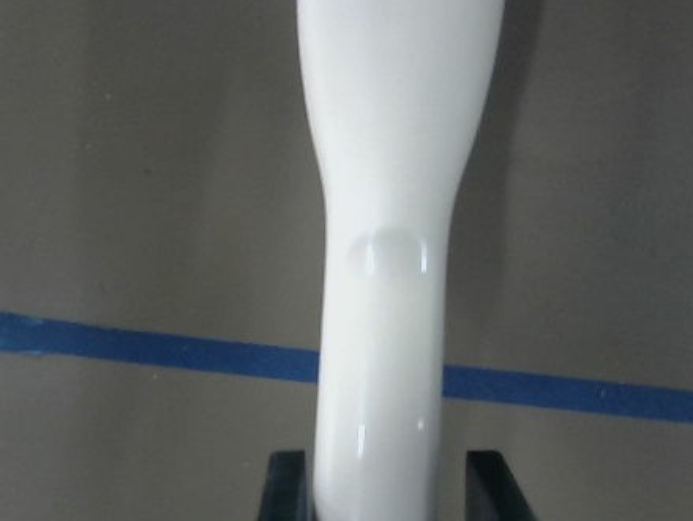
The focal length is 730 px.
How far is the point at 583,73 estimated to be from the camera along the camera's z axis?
0.604 feet

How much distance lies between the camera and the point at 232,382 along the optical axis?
205mm

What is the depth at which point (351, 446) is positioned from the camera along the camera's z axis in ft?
0.45

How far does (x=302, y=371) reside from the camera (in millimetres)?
203

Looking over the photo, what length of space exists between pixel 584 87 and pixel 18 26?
0.14 meters

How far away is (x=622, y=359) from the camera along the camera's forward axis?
20.6 cm

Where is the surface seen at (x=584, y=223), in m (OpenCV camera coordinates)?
(0.064, -0.010, 0.195)

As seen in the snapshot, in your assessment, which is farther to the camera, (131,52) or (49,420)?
(49,420)

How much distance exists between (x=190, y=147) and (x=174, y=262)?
32 millimetres

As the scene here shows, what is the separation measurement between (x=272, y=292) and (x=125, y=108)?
0.06 m

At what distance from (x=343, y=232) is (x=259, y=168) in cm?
5.7

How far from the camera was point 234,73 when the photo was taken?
181 mm

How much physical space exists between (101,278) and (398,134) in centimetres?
10.3

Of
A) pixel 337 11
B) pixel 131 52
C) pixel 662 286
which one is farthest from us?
pixel 662 286

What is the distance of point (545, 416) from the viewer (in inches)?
8.30

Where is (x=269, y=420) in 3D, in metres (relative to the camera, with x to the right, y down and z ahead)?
(-0.022, 0.045, 0.208)

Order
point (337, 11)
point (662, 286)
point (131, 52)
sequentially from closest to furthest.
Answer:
point (337, 11)
point (131, 52)
point (662, 286)

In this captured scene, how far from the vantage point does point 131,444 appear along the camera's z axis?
0.21 metres

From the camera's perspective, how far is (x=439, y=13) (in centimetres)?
12.9

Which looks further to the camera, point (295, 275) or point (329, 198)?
point (295, 275)

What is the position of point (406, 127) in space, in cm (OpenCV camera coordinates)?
(1.1, -2.4, 13.2)
